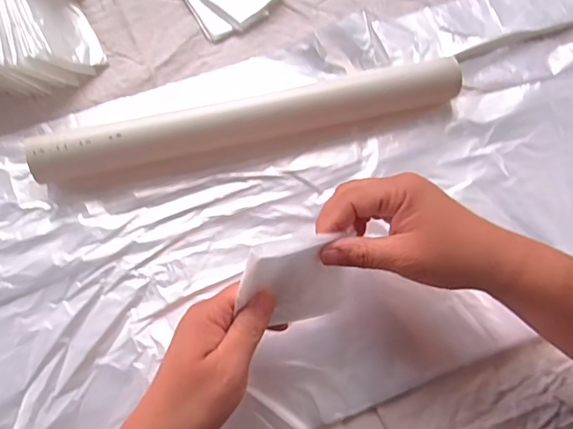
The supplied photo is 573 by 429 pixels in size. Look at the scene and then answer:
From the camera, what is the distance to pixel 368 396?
34.3cm

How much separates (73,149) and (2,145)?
87 millimetres

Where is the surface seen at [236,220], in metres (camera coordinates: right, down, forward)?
(-0.043, 0.004, 0.375)

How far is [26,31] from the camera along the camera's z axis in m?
0.369

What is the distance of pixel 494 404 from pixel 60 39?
18.26 inches

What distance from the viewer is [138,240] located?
14.20 inches

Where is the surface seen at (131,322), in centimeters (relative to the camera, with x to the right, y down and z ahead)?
(-11.9, 8.2, 34.4)

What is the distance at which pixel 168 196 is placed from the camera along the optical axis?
1.224 ft

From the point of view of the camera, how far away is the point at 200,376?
25.4 cm

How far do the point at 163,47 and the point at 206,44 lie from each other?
1.67 inches

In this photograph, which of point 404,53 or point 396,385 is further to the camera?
point 404,53

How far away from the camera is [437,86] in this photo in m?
0.395

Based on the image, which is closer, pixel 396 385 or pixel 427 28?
pixel 396 385

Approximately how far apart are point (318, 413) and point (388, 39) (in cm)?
32.9

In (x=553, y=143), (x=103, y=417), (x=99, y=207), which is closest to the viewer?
(x=103, y=417)

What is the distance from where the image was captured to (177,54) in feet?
1.405

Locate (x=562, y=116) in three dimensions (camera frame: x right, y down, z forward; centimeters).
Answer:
(23.9, -8.8, 41.8)

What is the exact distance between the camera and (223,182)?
15.08 inches

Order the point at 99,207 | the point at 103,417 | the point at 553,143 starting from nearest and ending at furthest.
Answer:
the point at 103,417
the point at 99,207
the point at 553,143

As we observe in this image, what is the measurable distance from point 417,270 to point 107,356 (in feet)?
0.749

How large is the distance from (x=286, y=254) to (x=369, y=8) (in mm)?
309

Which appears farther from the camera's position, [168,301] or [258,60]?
[258,60]

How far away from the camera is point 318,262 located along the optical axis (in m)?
0.296
